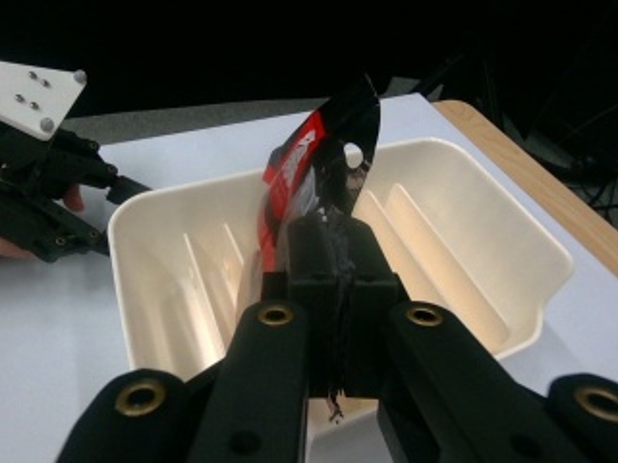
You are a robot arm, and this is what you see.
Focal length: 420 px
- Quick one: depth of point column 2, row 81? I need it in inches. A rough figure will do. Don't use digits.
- Eight inches.
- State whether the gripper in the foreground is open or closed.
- Closed, gripping a packet.
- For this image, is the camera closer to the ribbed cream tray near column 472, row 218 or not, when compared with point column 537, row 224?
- No.
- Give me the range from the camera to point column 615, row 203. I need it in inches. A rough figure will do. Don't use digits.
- Fifty-seven inches.
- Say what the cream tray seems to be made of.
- It seems to be made of molded plastic.
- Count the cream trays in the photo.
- One tray.
